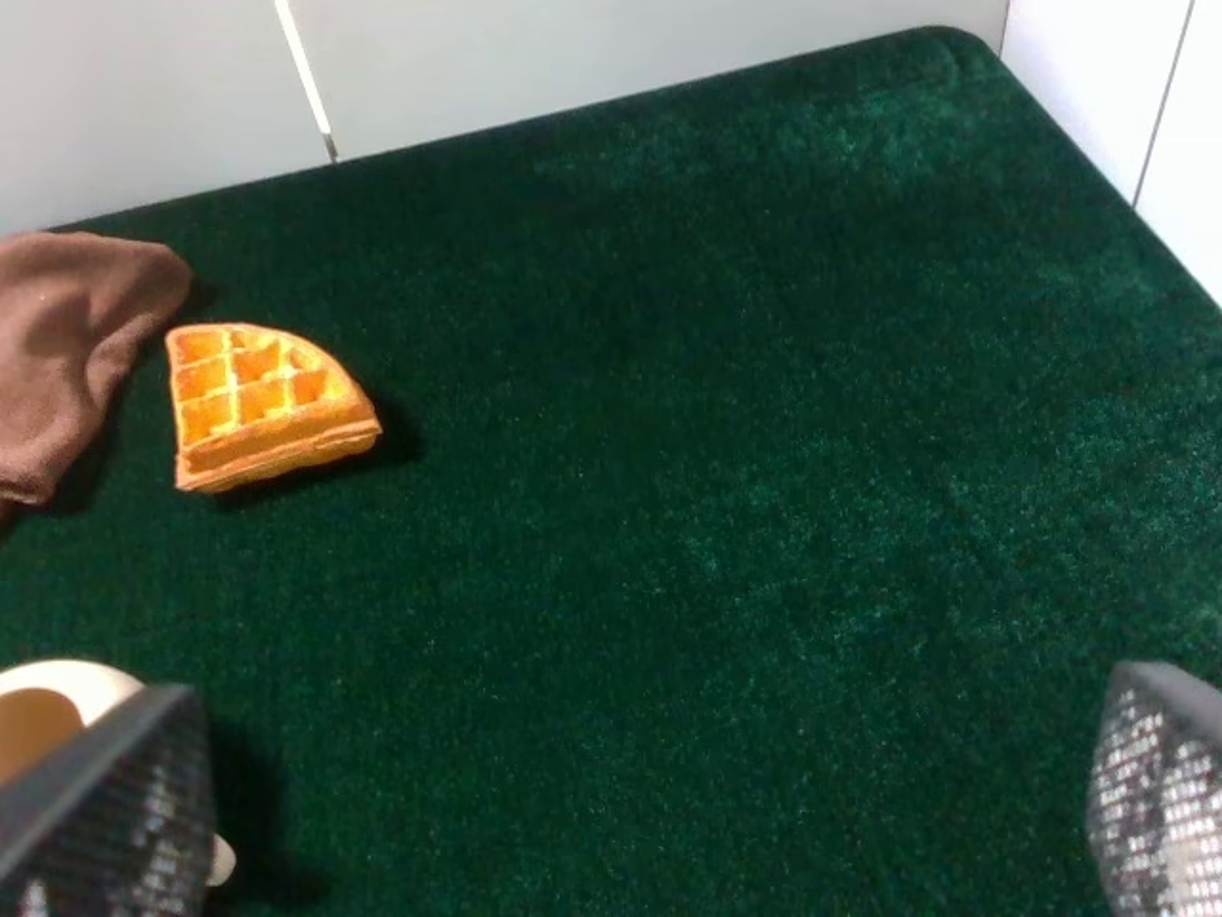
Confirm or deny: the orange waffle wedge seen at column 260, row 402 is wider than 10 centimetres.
no
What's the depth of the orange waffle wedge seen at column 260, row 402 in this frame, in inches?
approx. 19 inches
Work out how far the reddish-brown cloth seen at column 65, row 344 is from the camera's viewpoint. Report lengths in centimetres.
approx. 54 centimetres
